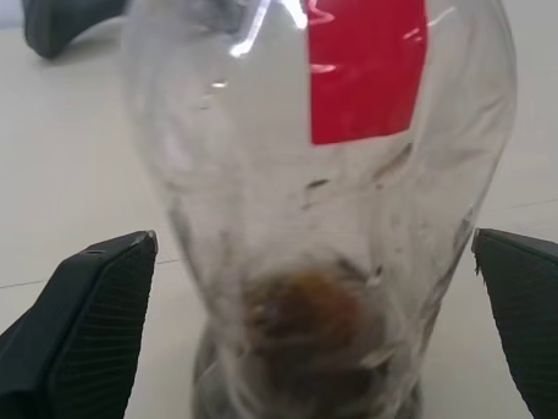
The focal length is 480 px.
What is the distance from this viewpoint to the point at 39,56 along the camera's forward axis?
41.5 centimetres

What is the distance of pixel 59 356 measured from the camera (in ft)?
0.200

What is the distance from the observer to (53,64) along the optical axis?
420mm

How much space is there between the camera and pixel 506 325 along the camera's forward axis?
91 mm

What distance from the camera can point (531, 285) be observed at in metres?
0.082

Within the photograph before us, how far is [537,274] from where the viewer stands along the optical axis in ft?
0.262

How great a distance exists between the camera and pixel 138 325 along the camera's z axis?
0.089 meters

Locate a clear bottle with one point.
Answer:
(326, 203)

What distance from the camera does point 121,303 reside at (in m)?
0.081
